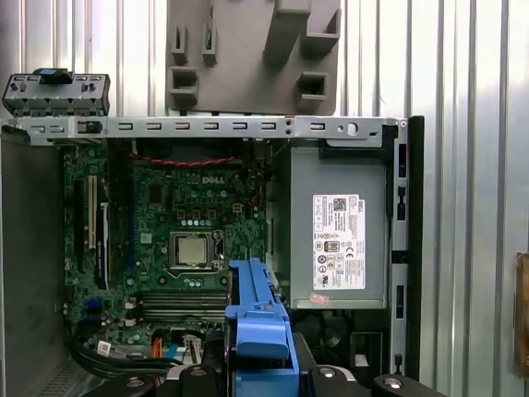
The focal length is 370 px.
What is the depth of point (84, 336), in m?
0.425
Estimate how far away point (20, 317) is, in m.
0.342
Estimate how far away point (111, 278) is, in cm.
37.3
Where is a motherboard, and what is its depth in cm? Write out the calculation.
Location: (156, 229)
Edge pixels: (64, 245), (265, 243)
Apparent size = √((265 - 64)² + (245 - 243)²) = 201 px
Actual size ≈ 24.1 cm
Depth = focal length × actual size / apparent size = 370 × 24.1 / 201 = 44.4 cm
